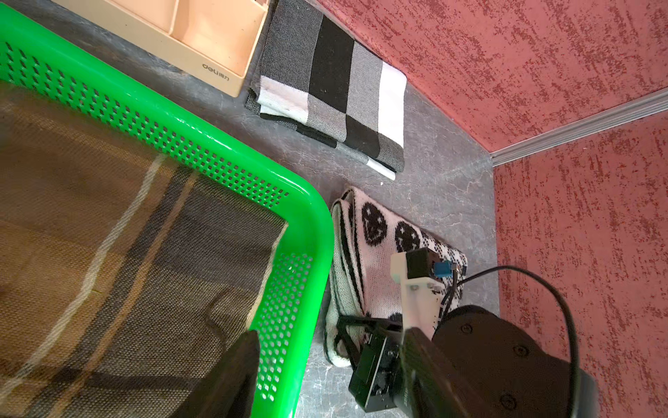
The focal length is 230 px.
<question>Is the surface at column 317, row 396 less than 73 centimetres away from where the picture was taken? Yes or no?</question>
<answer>yes</answer>
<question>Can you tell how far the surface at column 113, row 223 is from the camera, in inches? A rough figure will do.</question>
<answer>about 8 inches</answer>
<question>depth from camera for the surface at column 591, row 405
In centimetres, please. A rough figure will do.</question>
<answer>about 11 centimetres</answer>
